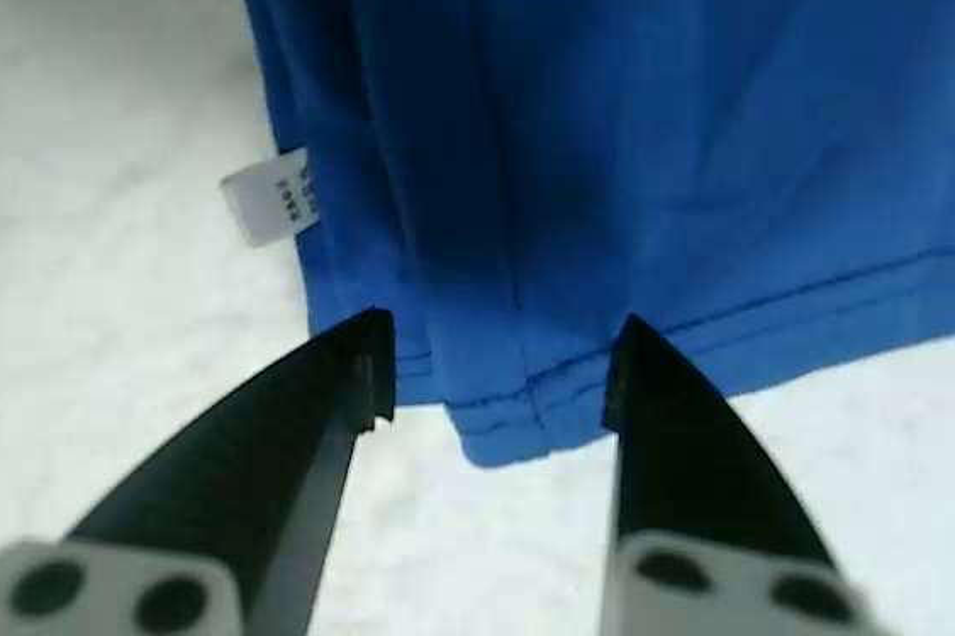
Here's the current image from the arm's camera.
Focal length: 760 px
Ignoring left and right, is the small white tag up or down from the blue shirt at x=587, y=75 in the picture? Down
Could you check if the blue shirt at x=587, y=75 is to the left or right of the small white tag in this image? Right
